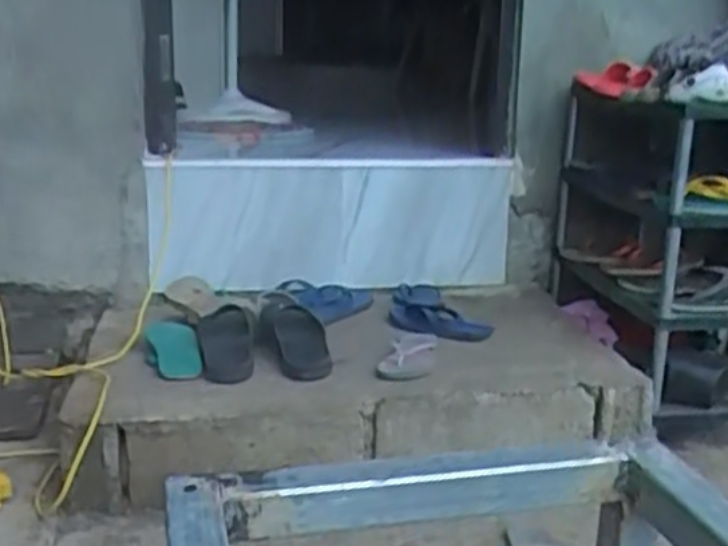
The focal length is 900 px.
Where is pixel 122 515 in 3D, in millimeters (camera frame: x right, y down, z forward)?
(-378, 380, 1404)

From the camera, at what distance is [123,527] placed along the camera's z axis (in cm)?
138.8

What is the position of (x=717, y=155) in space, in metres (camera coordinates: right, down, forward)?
(0.608, -0.201, 1.547)

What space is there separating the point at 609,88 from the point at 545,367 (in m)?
0.62

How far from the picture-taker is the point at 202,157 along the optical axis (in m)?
1.79

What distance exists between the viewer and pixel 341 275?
1.95 meters

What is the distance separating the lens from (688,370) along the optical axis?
1.64m

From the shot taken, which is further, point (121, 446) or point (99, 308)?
point (99, 308)

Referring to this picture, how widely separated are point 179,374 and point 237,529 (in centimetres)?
125.0

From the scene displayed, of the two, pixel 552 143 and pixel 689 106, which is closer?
pixel 689 106

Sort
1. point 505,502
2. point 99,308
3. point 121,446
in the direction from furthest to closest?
point 99,308, point 121,446, point 505,502

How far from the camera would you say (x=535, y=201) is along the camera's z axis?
1982 mm

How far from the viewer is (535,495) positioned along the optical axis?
1.188 feet

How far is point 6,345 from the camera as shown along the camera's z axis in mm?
1875

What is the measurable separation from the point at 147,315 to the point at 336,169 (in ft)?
1.62

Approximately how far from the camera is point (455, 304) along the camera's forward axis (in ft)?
6.52

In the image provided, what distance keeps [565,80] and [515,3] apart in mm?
204

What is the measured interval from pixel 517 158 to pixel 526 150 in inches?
1.61

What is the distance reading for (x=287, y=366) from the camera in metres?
1.61

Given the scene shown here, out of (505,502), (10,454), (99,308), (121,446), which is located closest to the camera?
(505,502)

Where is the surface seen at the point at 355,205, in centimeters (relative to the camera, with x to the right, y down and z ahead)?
(-1.9, -14.5, 193.3)

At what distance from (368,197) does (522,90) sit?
15.44 inches

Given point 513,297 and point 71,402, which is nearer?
point 71,402
